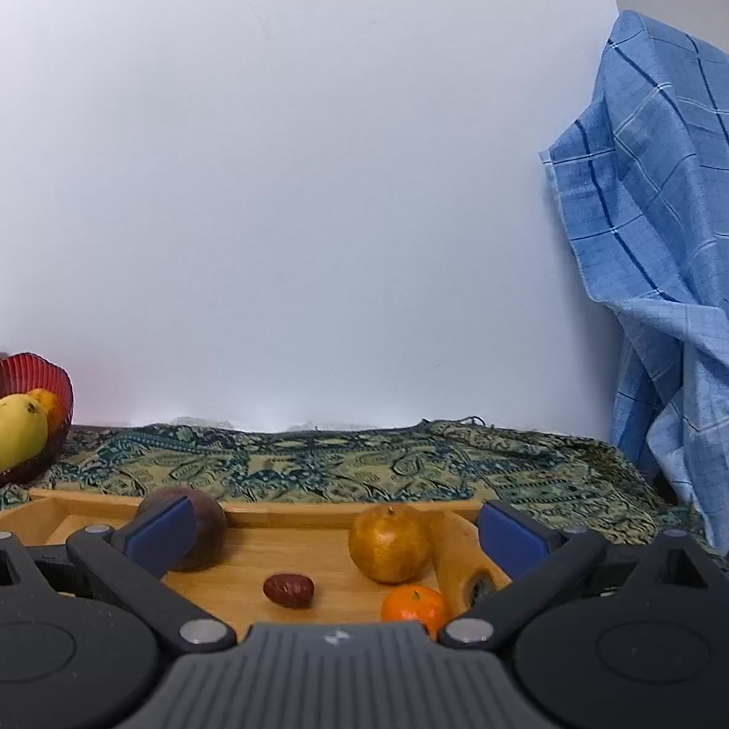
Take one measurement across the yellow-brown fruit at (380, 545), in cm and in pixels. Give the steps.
True size ≈ 5.1 cm
Endpoints: (348, 547), (431, 543)
Size in pixels = sqrt((431 - 348)^2 + (547 - 543)^2) = 83 px
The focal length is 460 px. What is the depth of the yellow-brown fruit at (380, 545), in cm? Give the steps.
Depth = focal length * true size / size in pixels = 460 * 5.1 / 83 = 28.3 cm
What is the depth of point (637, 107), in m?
0.431
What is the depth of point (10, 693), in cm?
3.5
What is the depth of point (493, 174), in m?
0.546
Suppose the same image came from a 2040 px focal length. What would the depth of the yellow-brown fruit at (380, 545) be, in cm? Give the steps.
Depth = focal length * true size / size in pixels = 2040 * 5.1 / 83 = 125.3 cm
